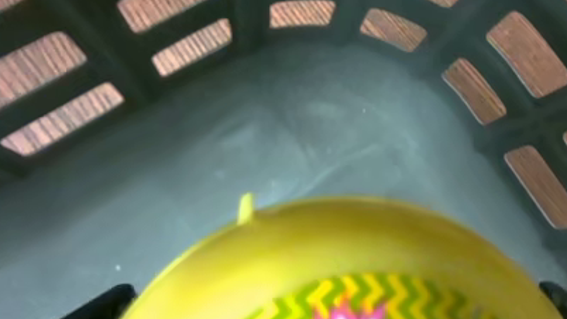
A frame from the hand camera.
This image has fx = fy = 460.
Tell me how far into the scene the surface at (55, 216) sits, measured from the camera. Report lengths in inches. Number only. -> 5.2
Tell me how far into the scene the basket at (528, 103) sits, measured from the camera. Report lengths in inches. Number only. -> 4.1
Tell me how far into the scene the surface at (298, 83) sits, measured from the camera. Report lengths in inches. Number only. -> 5.4
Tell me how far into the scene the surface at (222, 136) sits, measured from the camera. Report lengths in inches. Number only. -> 5.4
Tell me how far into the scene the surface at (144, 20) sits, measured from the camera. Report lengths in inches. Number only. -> 3.8
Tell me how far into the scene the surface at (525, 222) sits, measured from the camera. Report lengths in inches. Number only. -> 5.1
